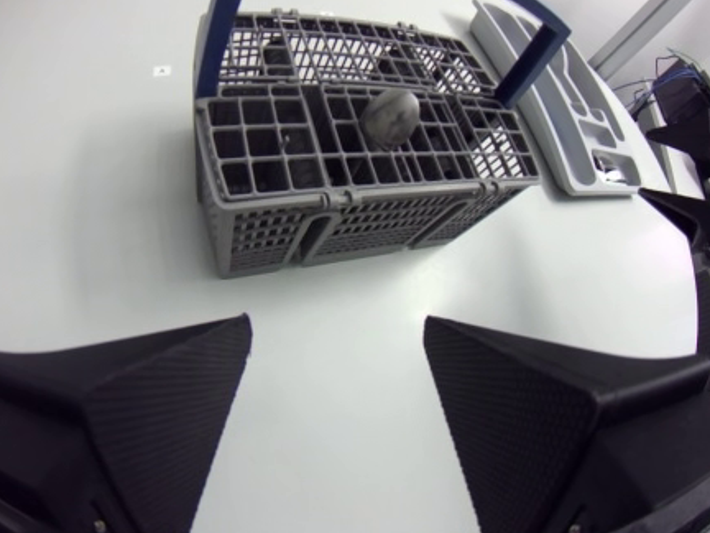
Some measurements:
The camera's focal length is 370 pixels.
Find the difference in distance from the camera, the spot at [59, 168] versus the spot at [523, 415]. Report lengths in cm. 16.7
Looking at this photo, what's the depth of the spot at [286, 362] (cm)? 25.7
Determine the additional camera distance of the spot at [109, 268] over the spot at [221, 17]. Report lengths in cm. 10.7
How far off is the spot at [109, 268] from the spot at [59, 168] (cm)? 10.7
